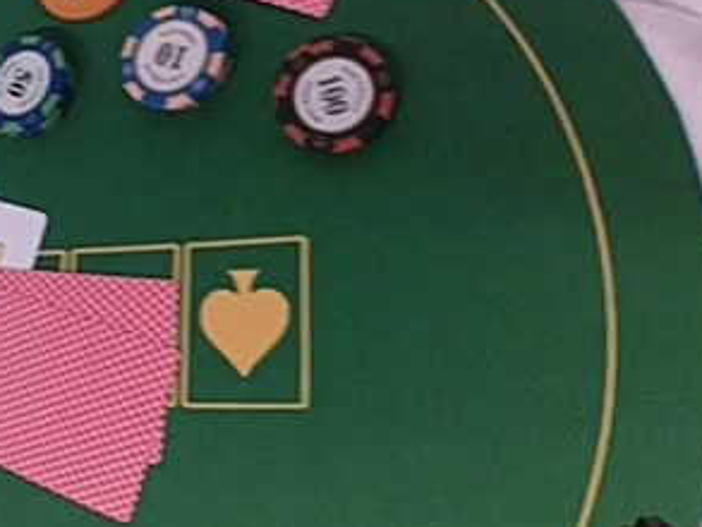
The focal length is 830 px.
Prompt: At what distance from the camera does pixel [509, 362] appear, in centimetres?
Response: I'd say 25.0 cm.

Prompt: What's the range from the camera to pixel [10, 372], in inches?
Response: Estimated at 11.2 in.

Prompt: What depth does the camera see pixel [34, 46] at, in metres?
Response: Somewhere near 0.296 m.

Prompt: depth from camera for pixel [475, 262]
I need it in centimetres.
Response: Around 25.7 cm.

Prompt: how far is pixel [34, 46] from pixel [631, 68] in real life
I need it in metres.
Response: Around 0.220 m.

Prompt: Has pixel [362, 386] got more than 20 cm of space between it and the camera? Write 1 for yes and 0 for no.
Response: 1

